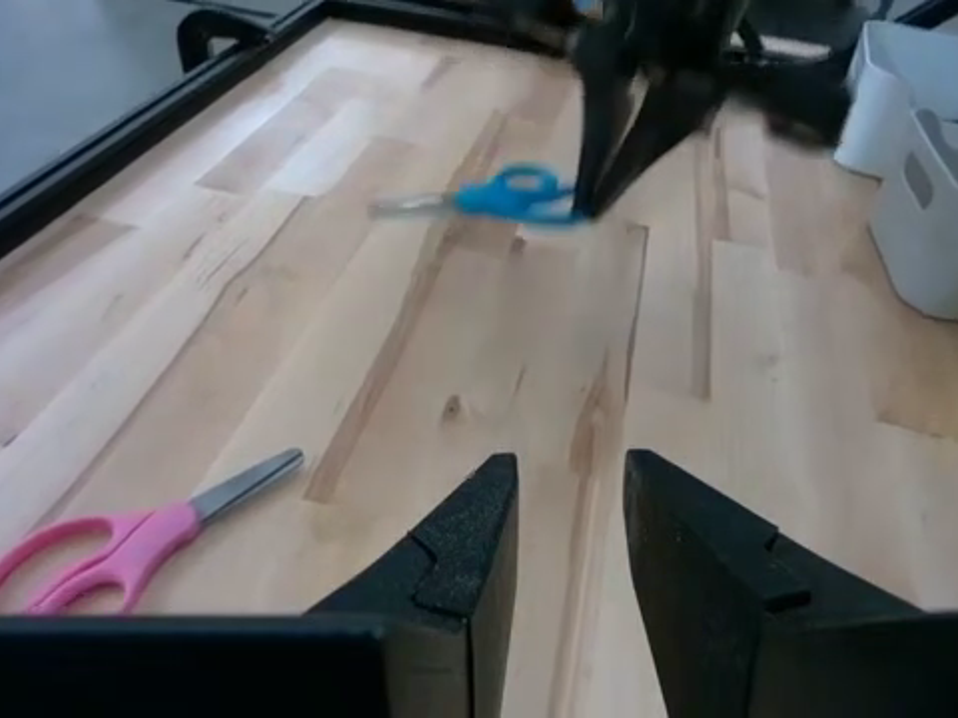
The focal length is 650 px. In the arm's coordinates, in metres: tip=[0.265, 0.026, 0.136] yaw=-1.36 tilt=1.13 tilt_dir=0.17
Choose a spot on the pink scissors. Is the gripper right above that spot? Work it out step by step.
Pink scissors: pixel (120, 547)
Going straight down, the gripper lands: below the picture
Gap right in the picture ≈ -0.151 m
Gap up in the picture ≈ 0.061 m
Picture right, in the arm's axes = (cos(yaw), sin(yaw)) = (cos(-1.36), sin(-1.36)) = (0.209, -0.978)
Picture up, in the arm's axes = (-sin(yaw), cos(yaw)) = (0.978, 0.209)
Move = gap right × picture right + gap up × picture up = -0.151 × (0.209, -0.978) + 0.061 × (0.978, 0.209) = (0.028, 0.160) m
Goal = tip + move = (0.265, 0.026) + (0.028, 0.160) = (0.293, 0.186) m
Distance to move = √(0.028² + 0.160²) = 0.162 m
Lined up (within 0.02 m)? 0.162 ≥ 0.02, so no
